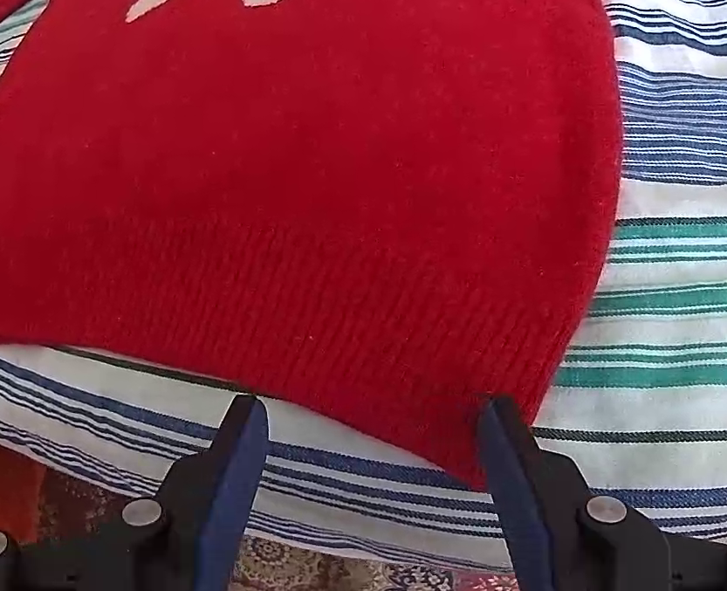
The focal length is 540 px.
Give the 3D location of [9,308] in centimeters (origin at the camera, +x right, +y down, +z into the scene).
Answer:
(-15.3, 0.8, 19.5)

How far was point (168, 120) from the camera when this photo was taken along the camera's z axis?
0.629ft

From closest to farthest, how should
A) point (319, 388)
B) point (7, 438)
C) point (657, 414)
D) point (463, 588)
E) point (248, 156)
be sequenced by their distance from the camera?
1. point (657, 414)
2. point (319, 388)
3. point (248, 156)
4. point (7, 438)
5. point (463, 588)

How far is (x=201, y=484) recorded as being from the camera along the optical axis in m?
0.087

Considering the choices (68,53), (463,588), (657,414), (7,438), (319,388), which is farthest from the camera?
(463,588)

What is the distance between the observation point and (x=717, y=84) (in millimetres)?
142

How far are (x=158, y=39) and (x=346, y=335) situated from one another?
17.6 cm

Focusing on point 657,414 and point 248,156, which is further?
point 248,156

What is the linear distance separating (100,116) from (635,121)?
213 millimetres

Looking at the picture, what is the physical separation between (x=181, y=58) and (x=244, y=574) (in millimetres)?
589

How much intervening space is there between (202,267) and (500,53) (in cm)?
12.0

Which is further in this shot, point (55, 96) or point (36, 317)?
point (55, 96)

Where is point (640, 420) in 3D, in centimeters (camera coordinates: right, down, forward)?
(6.7, 3.1, 11.5)

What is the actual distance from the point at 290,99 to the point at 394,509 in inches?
5.37

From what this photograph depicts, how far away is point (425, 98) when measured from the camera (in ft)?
0.530

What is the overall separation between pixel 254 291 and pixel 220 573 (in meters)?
0.091

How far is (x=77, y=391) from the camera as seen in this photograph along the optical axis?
0.173 metres

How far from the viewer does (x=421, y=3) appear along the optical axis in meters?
0.179

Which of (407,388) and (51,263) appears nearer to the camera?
(407,388)

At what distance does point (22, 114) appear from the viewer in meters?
0.235

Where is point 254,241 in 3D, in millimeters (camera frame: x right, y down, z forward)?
(-33, -16, 160)

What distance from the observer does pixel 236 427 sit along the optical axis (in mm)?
105

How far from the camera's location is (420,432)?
12.8 cm
